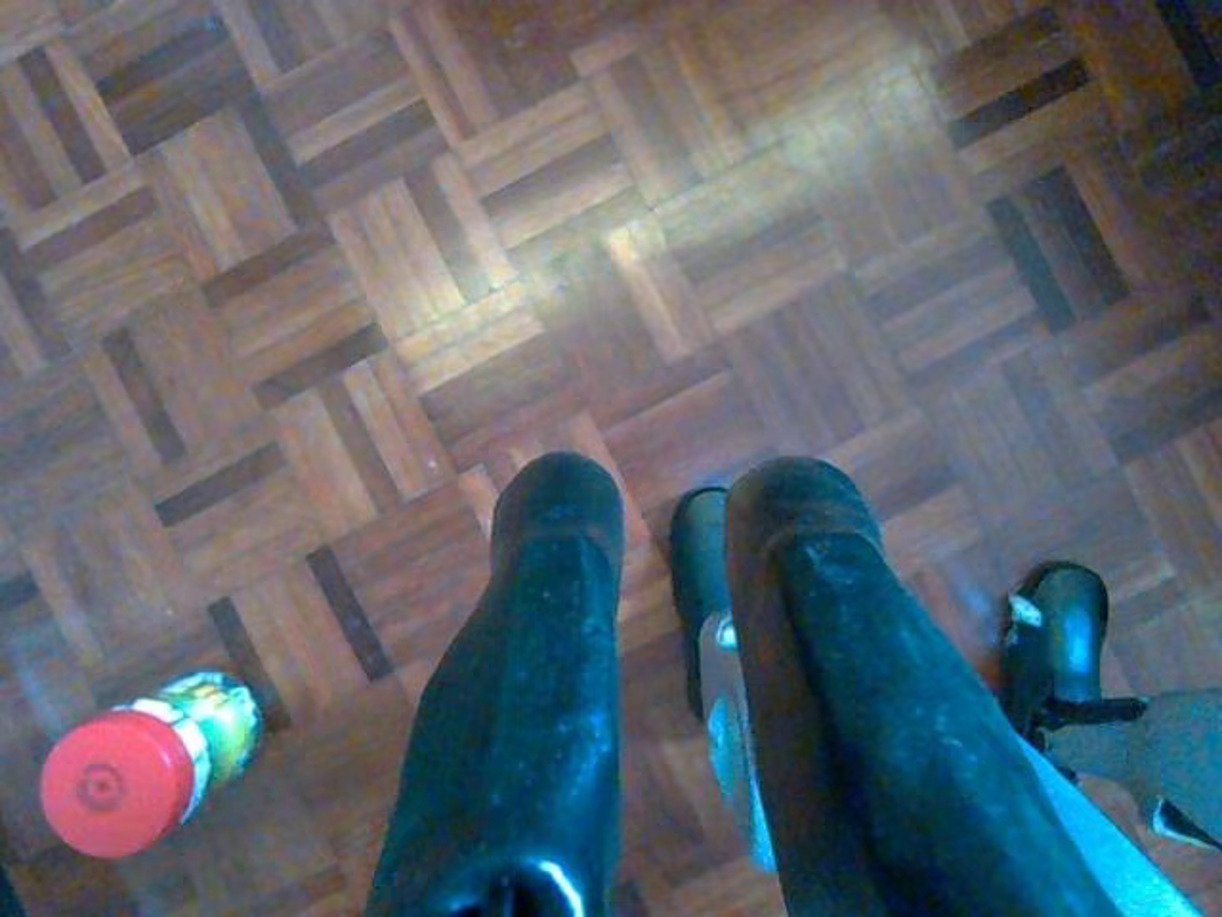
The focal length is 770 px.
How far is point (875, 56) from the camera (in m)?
0.66
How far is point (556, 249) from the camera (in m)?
0.67
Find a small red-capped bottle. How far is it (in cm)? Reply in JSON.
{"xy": [134, 770], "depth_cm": 55.2}
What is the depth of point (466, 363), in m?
0.67
